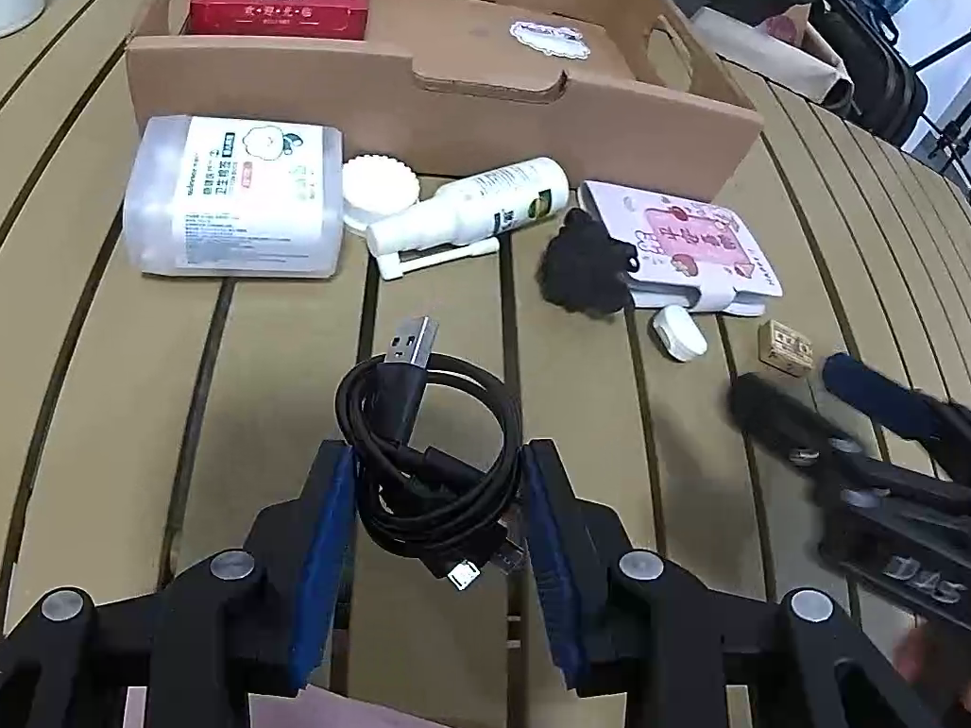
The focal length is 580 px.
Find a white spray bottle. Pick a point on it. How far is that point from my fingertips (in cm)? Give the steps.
Where the fingertips would meet: at (432, 459), depth ≈ 13.1 cm
White spray bottle: at (479, 209), depth ≈ 24.4 cm
Forward = object depth − fingertip depth = 24.4 − 13.1 = 11.3 cm
Right of the fingertips ≈ 2.0 cm
Down from the fingertips ≈ -7.6 cm
Straight-line distance = √(forward² + right² + down²) = √(11.3² + 2.0² + (-7.6)²) = 13.8 cm
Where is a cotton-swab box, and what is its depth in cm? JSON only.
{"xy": [237, 199], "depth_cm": 19.5}
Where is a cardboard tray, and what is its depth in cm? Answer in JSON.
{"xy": [440, 94], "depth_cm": 24.0}
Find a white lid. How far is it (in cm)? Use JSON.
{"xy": [380, 186], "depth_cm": 24.8}
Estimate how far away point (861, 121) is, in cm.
51.3
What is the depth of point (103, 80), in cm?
27.7
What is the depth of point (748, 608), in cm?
6.7
